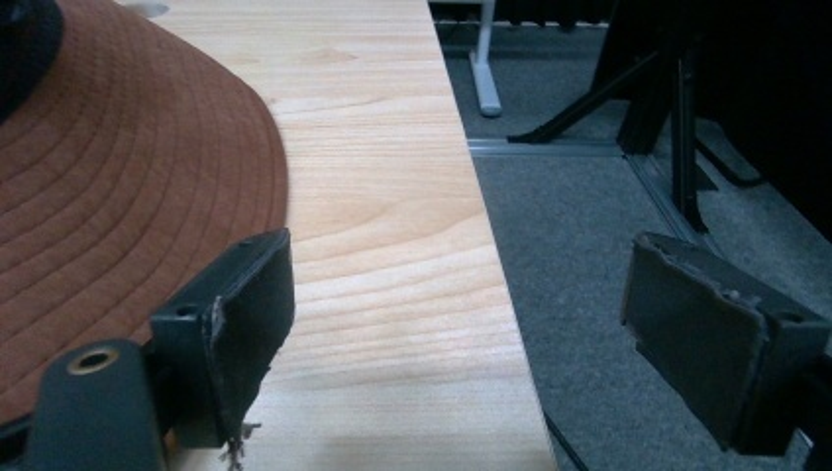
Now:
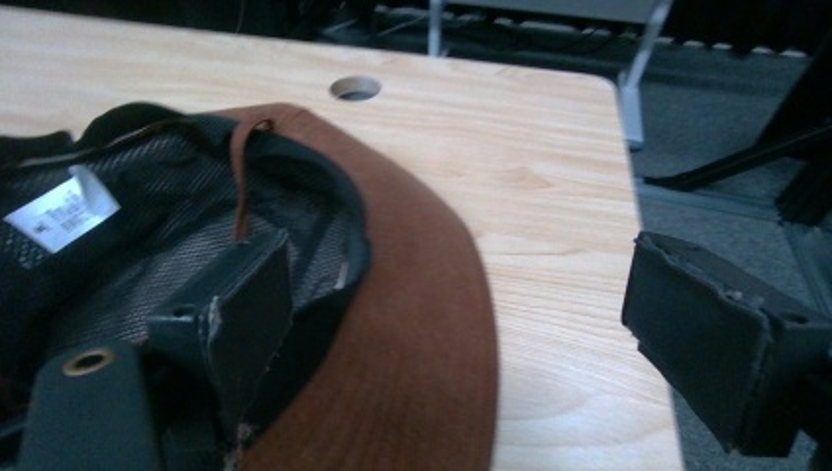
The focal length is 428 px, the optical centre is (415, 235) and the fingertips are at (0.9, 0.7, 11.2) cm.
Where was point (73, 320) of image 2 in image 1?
out of view
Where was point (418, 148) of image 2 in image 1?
[211, 46]
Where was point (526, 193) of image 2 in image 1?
[329, 65]
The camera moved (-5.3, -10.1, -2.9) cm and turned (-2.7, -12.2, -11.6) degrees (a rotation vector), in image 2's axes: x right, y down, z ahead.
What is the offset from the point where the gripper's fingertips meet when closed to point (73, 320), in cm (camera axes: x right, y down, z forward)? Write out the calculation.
Match in image 1: out of view, so can't triangulate
Depth ≈ 23.0 cm
Right of the camera ≈ -18.6 cm
Down from the camera ≈ 4.7 cm
Offset = (right, down, depth) − fingertips = (-18.6, 4.7, 23.0) − (0.9, 0.7, 11.2) = (-19.5, 4.0, 11.8) cm
Is that point where the fingertips would close? no
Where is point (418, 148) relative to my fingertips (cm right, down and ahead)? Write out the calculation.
Match in image 1: (211, 46)
Lens distortion: small
With the camera's turn undone = (211, 46) rotated by (2.7, 12.2, 11.6) degrees = (351, 8)
Disparity in y = 8 − 148 = -140 px
Pixels from centre = 8 − 235 = -227 px
Depth = (focal length × move down − pixels from centre × move ahead) ÷ disparity = (428 × (-10.1) − (-227) × (-2.9)) ÷ (-140) = (-4322.8 − 658.3) ÷ (-140) = -4981.1 ÷ (-140) = 35.6 cm
Right of the camera = (x − centre x) × depth ÷ focal length = (418 − 415) × 35.6 ÷ 428 = 0.2 cm
Down from the camera = (y − centre y) × depth ÷ focal length = (148 − 235) × 35.6 ÷ 428 = -7.2 cm
Offset = (right, down, depth) − fingertips = (0.2, -7.2, 35.6) − (0.9, 0.7, 11.2) = (-0.7, -7.9, 24.4) cm
Is that point where the fingertips would close? no
